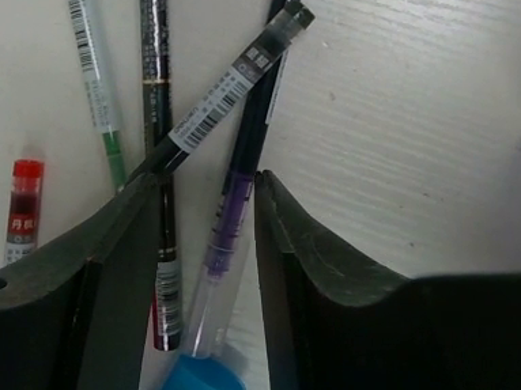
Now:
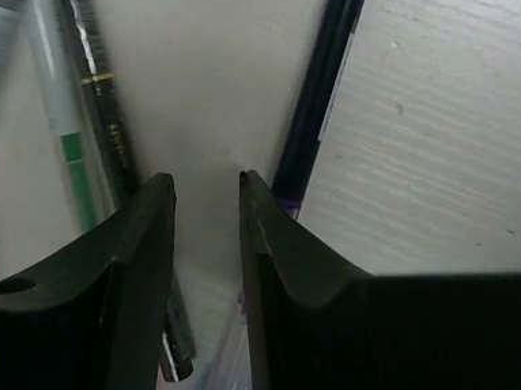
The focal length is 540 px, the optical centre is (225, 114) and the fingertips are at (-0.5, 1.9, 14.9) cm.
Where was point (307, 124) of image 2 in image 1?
[256, 112]
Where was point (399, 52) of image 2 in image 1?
[328, 50]
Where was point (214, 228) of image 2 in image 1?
[184, 205]
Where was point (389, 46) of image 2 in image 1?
[321, 46]
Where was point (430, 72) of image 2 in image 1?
[354, 66]
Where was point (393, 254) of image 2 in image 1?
[333, 219]
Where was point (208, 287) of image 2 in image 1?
[188, 258]
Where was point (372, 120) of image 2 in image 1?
[309, 107]
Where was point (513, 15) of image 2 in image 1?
[417, 18]
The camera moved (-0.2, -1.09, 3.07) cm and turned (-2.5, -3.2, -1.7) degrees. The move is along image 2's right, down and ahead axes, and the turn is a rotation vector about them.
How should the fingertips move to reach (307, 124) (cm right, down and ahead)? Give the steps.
Same point in image 1: (256, 112)
Lens distortion: small
Without the rotation = (256, 112) rotated by (2.5, 3.2, 1.7) degrees = (287, 90)
Shift in y = 90 - 124 = -34 px
Pixels from centre = 90 - 114 = -24 px
Depth = (focal length · move down - pixels from centre · move ahead) / shift = (540 · (-1.09) - (-24) · 3.07) / (-34) = (-588.6 - (-73.68)) / (-34) = -514.92 / (-34) = 15.1 cm
Right of the camera = (x - centre x) · depth / focal length = (307 - 225) · 15.1 / 540 = 2.3 cm
Down from the camera = (y - centre y) · depth / focal length = (124 - 114) · 15.1 / 540 = 0.3 cm
From the fingertips = (right, down, depth) - fingertips = (2.3, 0.3, 15.1) - (-0.5, 1.9, 14.9) = (2.8, -1.6, 0.2) cm
Between the fingers? maybe
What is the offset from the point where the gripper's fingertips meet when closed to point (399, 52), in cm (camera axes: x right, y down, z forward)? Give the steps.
Same point in image 1: (328, 50)
Lens distortion: small
Without the rotation = (328, 50) rotated by (2.5, 3.2, 1.7) degrees = (363, 29)
Shift in x = 363 - 399 = -36 px
Pixels from centre = 363 - 225 = 138 px
Depth = (focal length · move right - pixels from centre · move ahead) / shift = (540 · (-0.2) - 138 · 3.07) / (-36) = (-108 - 423.66) / (-36) = -531.66 / (-36) = 14.8 cm
Right of the camera = (x - centre x) · depth / focal length = (399 - 225) · 14.8 / 540 = 4.8 cm
Down from the camera = (y - centre y) · depth / focal length = (52 - 114) · 14.8 / 540 = -1.7 cm
From the fingertips = (right, down, depth) - fingertips = (4.8, -1.7, 14.8) - (-0.5, 1.9, 14.9) = (5.3, -3.6, -0.1) cm
Between the fingers? no
